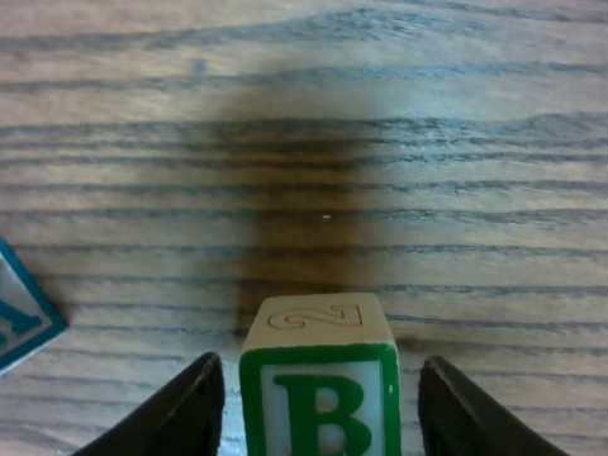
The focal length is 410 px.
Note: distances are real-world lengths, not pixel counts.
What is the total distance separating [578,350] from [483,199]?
48 millimetres

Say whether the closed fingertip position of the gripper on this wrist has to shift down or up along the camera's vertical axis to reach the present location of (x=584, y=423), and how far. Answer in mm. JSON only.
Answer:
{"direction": "down", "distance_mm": 18}

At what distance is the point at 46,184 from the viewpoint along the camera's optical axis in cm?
10.5

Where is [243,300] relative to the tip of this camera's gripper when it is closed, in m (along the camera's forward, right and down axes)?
(0.012, -0.019, -0.016)

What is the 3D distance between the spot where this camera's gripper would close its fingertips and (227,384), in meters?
0.029

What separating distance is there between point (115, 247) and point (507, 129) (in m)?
0.102

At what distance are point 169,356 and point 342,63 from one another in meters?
0.087

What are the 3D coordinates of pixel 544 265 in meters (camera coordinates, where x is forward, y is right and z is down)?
(0.101, 0.061, 0.009)

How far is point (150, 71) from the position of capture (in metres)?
0.100

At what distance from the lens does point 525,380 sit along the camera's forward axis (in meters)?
0.106

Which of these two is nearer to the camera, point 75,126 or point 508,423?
point 508,423

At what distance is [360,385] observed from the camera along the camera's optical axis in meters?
0.074

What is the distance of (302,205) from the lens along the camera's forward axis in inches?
4.02

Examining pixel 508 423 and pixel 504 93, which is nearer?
pixel 508 423

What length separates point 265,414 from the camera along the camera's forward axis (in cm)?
7.6

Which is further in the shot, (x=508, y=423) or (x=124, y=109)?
(x=124, y=109)

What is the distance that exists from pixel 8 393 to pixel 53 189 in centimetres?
5.8

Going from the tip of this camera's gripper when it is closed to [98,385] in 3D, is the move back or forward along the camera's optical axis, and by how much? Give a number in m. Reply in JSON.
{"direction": "forward", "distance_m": 0.017}

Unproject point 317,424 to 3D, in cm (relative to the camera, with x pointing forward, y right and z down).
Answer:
(7.5, 0.3, 3.6)

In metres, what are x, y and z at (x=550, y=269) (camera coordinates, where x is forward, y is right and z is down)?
(0.101, 0.062, 0.010)

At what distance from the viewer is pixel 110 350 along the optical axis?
0.111m

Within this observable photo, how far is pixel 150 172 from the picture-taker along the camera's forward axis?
10.3 cm

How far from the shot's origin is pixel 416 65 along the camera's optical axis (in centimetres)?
9.6

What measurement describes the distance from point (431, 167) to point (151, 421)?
3.10 inches

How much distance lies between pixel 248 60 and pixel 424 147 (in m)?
0.047
